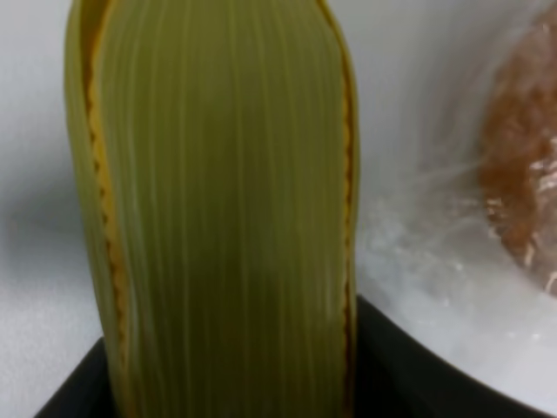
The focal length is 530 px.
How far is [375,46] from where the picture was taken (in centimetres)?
12.1

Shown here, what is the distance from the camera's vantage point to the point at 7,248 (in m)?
0.13

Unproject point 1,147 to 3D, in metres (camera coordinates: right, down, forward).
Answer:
(-0.063, -0.014, 0.121)

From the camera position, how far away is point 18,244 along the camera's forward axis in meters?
0.13

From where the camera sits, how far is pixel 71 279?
0.422 ft

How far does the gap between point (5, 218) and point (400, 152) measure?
94 millimetres

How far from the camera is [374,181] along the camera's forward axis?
12.8 cm

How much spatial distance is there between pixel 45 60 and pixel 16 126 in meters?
0.02

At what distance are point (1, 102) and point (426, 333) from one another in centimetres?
11.5

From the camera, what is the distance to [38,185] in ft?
0.41

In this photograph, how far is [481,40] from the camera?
122 mm

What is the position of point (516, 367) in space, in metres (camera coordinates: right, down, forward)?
(0.062, 0.041, 0.141)

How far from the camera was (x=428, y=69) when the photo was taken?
0.12 m

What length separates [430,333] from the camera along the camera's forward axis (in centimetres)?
13.7

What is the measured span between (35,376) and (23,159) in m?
0.05

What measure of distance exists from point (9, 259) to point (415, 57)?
10.6cm

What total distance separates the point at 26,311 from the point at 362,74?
0.10m

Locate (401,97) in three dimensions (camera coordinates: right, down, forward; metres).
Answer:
(0.028, -0.026, 0.124)
